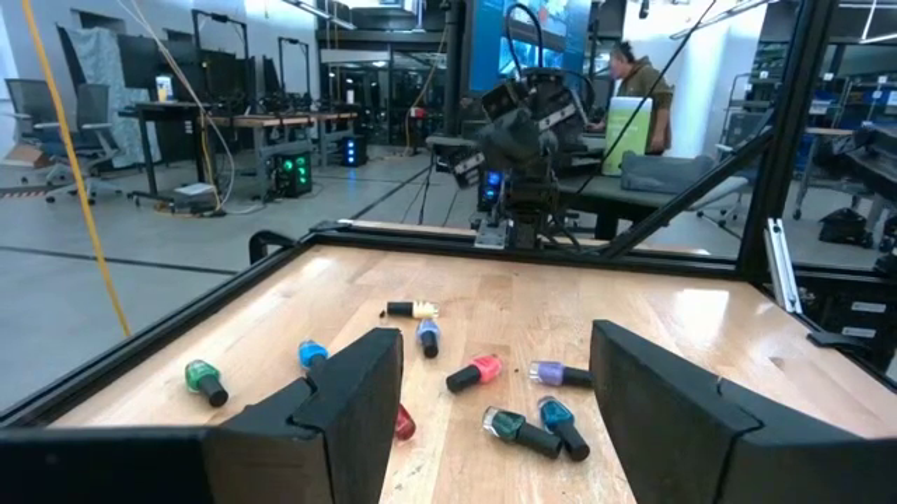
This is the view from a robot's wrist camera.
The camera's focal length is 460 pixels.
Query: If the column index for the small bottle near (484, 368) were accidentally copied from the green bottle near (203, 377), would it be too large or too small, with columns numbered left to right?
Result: too small
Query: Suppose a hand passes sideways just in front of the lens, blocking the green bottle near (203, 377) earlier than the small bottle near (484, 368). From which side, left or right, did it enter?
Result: left
